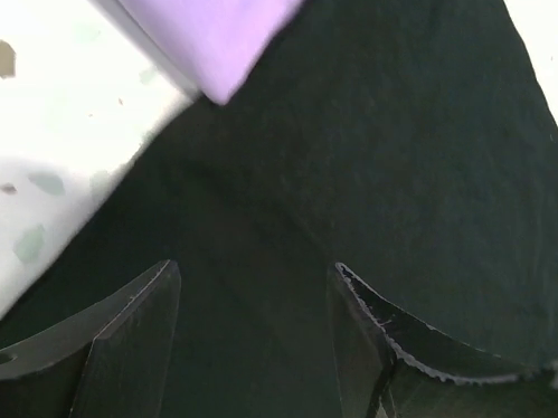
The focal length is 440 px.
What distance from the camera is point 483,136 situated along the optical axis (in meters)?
0.330

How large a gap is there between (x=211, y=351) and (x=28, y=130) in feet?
0.448

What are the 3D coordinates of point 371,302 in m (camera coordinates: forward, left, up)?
(0.105, -0.022, -0.022)

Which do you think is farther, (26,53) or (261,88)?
(261,88)

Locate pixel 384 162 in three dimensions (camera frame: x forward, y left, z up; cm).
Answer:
(27.6, -6.6, 2.9)

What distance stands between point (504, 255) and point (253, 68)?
0.284 m

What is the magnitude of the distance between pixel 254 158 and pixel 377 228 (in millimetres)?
104

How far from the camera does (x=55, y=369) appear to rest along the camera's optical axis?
0.065m

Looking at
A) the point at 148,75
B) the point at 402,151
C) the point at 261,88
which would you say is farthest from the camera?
the point at 402,151

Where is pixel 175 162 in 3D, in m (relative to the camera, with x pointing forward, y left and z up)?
(0.200, 0.048, 0.021)

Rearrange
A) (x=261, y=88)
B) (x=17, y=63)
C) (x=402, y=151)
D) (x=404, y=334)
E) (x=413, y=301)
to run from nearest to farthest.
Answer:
(x=404, y=334), (x=17, y=63), (x=261, y=88), (x=402, y=151), (x=413, y=301)

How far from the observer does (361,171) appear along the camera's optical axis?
0.873 ft

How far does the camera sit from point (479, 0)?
301 mm

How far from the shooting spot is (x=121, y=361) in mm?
91

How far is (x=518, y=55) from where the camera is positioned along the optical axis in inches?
13.30

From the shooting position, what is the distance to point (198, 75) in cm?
18.0

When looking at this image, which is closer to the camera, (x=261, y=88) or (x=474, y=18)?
(x=261, y=88)

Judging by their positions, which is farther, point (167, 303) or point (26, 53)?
point (26, 53)

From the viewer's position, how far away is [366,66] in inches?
10.00

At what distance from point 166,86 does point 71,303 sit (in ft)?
0.339

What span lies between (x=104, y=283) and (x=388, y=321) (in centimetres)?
14.1

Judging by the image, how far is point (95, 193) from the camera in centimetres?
18.6

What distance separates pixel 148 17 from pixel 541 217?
38.3 cm
